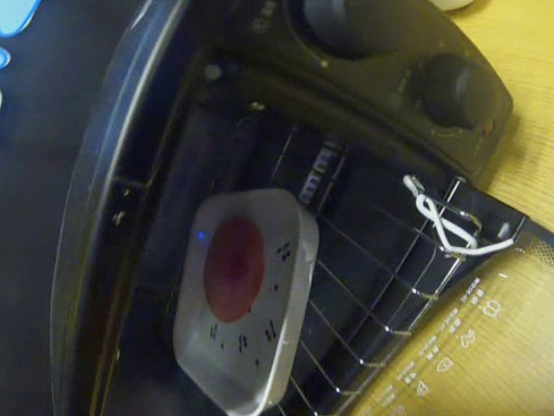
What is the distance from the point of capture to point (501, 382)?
131 mm

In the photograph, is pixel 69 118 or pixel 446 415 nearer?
pixel 446 415

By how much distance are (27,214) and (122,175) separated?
475 mm

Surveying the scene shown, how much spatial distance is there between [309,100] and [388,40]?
0.123 ft

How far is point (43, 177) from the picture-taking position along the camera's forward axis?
1.487 feet

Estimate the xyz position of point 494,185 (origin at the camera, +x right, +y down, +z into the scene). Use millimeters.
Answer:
(124, -21, 181)

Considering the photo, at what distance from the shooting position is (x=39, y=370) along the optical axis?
0.48m

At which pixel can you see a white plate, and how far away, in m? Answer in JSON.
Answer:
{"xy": [241, 302], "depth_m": 0.239}

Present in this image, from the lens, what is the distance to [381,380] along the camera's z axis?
0.20 meters

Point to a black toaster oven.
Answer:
(224, 126)

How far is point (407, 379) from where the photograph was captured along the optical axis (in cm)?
18.0

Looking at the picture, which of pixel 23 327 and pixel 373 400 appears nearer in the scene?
pixel 373 400

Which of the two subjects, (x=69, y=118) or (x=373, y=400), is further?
(x=69, y=118)

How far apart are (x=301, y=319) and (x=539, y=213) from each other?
14.8 cm

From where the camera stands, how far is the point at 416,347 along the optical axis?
7.29 inches

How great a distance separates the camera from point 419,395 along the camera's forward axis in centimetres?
16.8

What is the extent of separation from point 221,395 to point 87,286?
5.85 inches

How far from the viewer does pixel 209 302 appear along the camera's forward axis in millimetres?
272

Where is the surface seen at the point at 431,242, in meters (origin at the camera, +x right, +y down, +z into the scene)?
(0.073, 0.015, 0.161)
